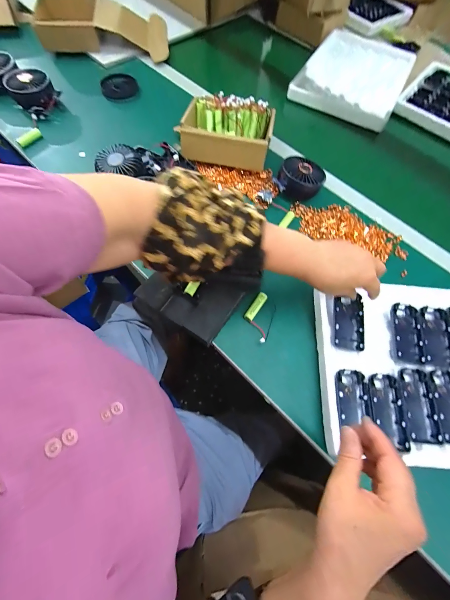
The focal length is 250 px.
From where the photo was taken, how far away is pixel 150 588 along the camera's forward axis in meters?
0.167

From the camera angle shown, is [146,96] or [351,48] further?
[351,48]

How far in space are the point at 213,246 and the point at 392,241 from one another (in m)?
0.399

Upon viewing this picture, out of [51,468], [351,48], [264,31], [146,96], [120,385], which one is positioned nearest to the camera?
[51,468]

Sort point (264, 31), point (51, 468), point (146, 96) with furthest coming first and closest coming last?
1. point (264, 31)
2. point (146, 96)
3. point (51, 468)

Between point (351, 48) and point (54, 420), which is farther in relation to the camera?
point (351, 48)

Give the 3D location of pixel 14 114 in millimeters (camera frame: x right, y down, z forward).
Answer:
(-453, -399, 538)

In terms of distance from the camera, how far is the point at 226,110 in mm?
496

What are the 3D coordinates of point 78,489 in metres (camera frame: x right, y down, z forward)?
(-0.101, 0.131, 0.173)

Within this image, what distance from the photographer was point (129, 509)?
0.620 ft

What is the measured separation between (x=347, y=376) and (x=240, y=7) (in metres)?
1.098

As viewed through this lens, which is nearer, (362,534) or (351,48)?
(362,534)

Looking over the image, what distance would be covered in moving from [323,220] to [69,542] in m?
0.522

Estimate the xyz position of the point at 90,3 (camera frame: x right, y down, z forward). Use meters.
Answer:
(-0.340, -0.749, 0.631)

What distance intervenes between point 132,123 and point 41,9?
1.113ft

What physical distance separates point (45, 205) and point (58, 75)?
76.6 cm

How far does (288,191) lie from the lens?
0.477 meters

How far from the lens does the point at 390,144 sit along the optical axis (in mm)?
613

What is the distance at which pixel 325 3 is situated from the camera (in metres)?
0.662

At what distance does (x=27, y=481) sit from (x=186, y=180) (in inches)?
10.24

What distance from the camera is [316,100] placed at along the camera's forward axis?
609mm

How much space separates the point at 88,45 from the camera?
2.037ft

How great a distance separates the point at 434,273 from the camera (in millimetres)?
468
